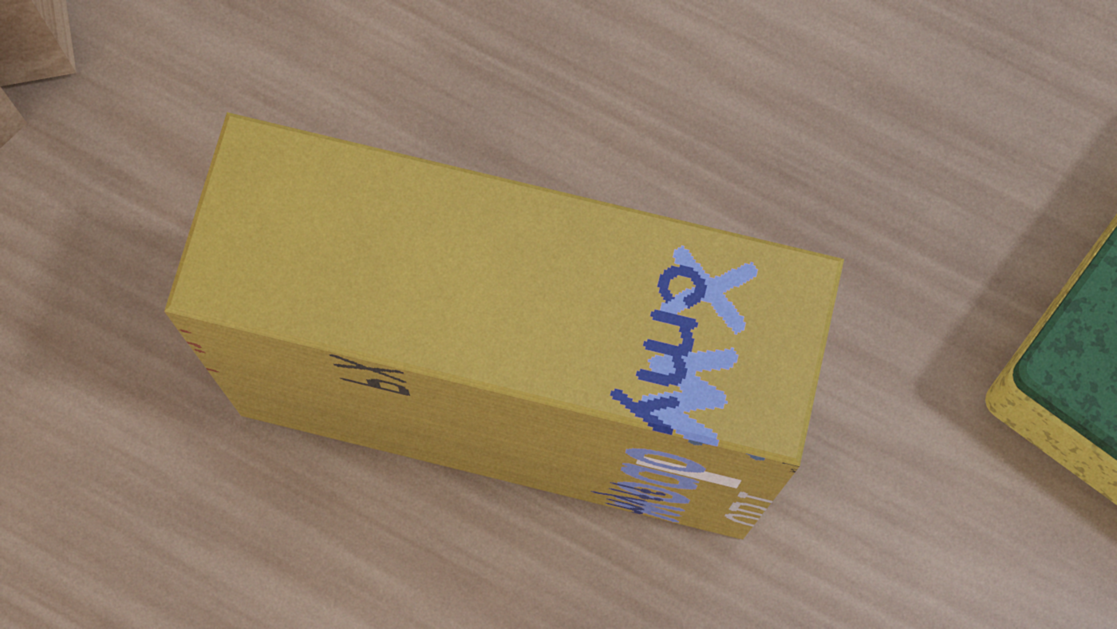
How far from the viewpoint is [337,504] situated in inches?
12.33

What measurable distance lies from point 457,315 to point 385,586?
3.04 inches

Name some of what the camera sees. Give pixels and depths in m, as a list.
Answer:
- box (503, 326): 0.249 m

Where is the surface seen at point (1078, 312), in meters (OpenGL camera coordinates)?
(0.084, 0.000, -0.297)

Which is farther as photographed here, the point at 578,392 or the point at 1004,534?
the point at 1004,534

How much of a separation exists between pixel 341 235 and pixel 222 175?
1.9 cm

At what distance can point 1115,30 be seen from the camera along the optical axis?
0.338 meters

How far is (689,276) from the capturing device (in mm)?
251

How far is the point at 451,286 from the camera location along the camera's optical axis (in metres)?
0.251

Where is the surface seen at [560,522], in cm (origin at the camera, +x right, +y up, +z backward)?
(0.0, -3.6, -31.3)

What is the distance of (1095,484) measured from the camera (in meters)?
0.312

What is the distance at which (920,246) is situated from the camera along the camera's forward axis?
327 mm

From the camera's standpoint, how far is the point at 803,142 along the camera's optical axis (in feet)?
1.088

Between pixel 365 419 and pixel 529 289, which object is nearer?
pixel 529 289

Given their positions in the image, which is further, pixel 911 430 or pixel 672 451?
pixel 911 430

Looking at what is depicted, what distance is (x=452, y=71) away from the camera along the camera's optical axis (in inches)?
13.16

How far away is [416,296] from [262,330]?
0.021m

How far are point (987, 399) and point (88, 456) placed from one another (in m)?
0.155
